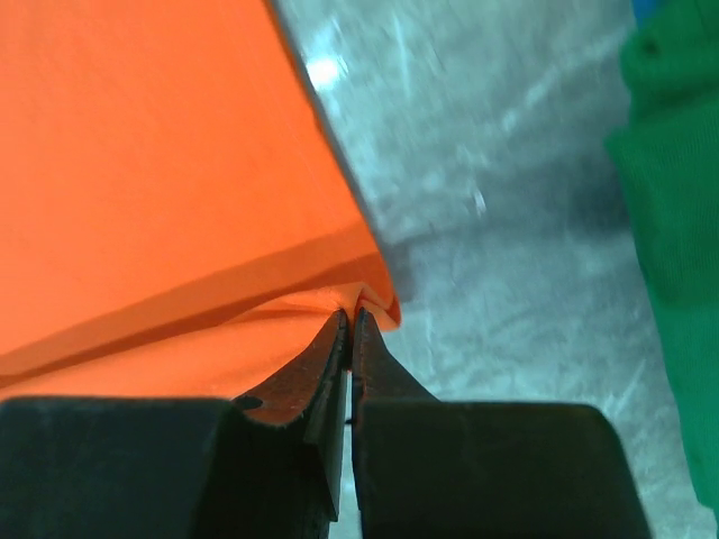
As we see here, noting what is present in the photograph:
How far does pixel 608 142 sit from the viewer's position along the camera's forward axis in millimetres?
119

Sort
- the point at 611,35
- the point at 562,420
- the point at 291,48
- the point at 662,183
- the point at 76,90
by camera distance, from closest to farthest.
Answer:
the point at 562,420, the point at 662,183, the point at 611,35, the point at 291,48, the point at 76,90

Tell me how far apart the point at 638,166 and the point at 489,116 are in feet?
0.19

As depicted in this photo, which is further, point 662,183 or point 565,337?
point 565,337

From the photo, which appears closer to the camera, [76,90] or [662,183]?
[662,183]

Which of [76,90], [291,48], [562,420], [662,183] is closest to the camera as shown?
[562,420]

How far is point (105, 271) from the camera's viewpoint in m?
0.22

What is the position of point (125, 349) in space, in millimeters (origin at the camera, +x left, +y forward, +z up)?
(134, 241, -45)

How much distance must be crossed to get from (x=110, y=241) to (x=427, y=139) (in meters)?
0.16

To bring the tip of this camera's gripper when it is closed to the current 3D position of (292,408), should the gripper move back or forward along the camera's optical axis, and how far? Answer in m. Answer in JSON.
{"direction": "back", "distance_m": 0.078}

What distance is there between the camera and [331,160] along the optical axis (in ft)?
0.58

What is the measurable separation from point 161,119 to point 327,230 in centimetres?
8.3

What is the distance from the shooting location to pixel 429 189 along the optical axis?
175mm

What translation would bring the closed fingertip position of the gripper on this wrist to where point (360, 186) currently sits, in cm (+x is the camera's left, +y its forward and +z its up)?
(-0.2, 3.1, 5.1)

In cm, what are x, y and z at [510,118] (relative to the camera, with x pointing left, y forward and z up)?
(-5.1, 15.8, 5.4)

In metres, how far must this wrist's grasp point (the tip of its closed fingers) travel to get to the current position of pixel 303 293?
0.06

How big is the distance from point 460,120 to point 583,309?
93 millimetres

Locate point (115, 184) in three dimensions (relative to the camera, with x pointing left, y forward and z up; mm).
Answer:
(116, 200, 38)

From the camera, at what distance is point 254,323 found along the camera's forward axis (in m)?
0.21

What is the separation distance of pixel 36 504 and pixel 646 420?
23.3 cm

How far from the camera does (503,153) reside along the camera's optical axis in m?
0.16

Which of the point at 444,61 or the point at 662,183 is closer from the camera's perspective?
the point at 662,183

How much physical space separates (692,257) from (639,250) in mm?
14

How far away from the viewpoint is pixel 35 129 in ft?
0.64

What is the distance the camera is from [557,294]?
18.2cm

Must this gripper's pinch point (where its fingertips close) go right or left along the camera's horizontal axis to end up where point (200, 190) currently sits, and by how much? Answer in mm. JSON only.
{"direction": "left", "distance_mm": 68}

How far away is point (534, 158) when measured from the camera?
16.2 centimetres
